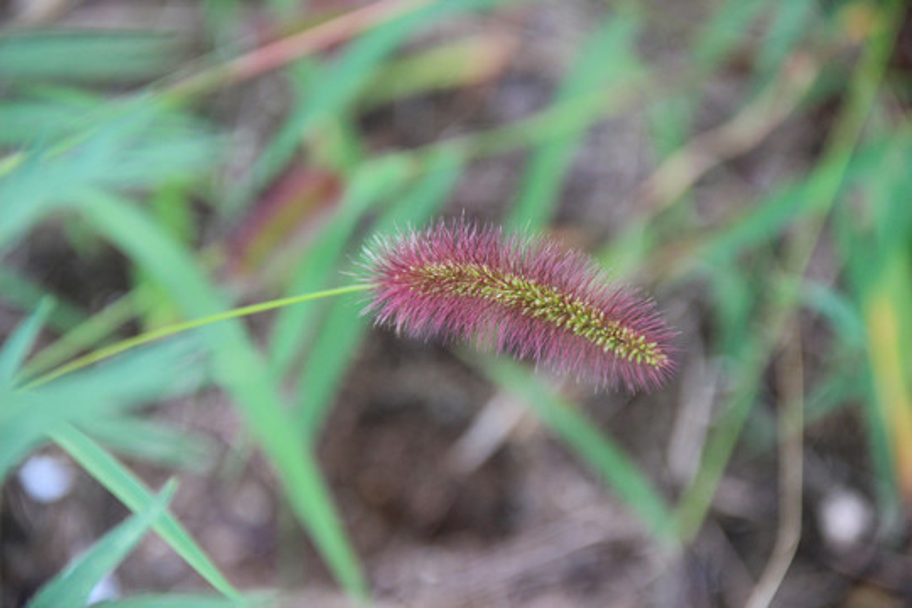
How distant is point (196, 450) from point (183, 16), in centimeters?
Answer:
The distance is about 10.5 cm.
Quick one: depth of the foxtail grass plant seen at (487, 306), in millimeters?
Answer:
Estimated at 182 mm.
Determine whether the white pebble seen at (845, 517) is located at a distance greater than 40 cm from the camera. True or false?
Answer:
false
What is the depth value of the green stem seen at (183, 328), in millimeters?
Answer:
Roughly 203 mm from the viewpoint.
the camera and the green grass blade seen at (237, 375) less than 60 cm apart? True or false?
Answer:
true
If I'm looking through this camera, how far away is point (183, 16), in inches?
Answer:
I'd say 12.2 in.
